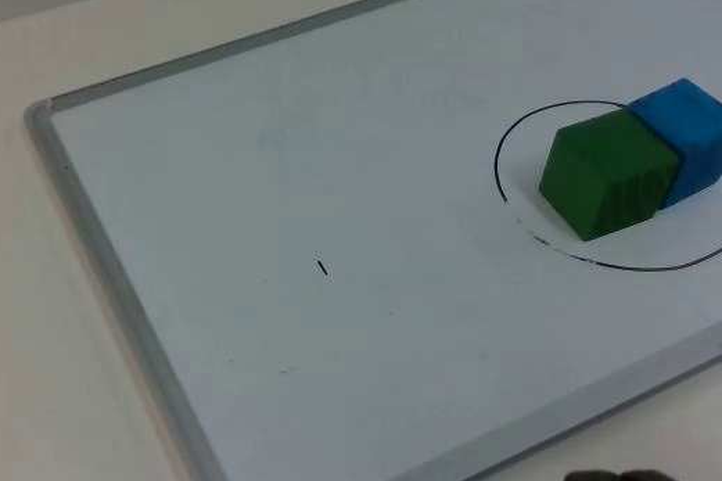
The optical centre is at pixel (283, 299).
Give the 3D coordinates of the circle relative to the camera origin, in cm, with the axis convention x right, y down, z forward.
(22.8, -3.4, 50.4)
